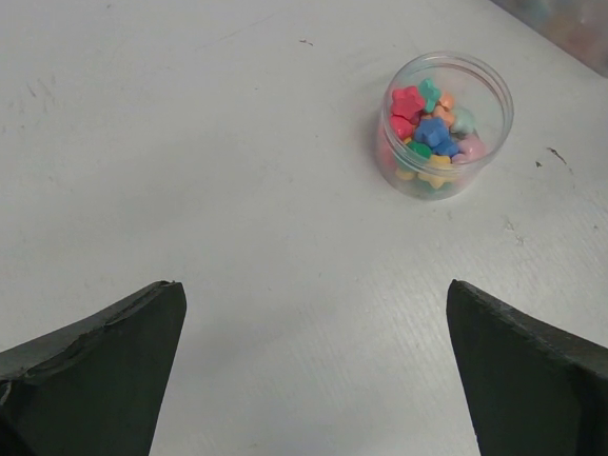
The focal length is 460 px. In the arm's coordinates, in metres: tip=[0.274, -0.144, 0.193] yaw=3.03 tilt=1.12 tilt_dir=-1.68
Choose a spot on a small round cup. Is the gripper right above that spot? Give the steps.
Small round cup: at (464, 77)
Spot straight below the gripper: (321, 322)
Gap right in the image: about 0.097 m
Gap up in the image: about 0.158 m
Image right, in the arm's axes = (cos(yaw), sin(yaw)) = (cos(3.03), sin(3.03)) = (-0.994, 0.111)
Image up, in the arm's axes = (-sin(yaw), cos(yaw)) = (-0.111, -0.994)
Move = gap right * image right + gap up * image up = 0.097 * (-0.994, 0.111) + 0.158 * (-0.111, -0.994) = (-0.114, -0.146) m
Goal = tip + move = (0.274, -0.144) + (-0.114, -0.146) = (0.160, -0.290) m
Length of the move = sqrt((-0.114)^2 + (-0.146)^2) = 0.185 m
Lined up (within 0.02 m)? 0.185 >= 0.02, so no
